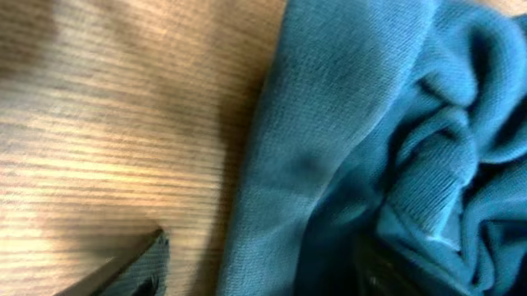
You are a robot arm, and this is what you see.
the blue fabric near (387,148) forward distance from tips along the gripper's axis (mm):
24
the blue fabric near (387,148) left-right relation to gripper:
right
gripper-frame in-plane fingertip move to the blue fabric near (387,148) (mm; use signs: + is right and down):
(50, -26)
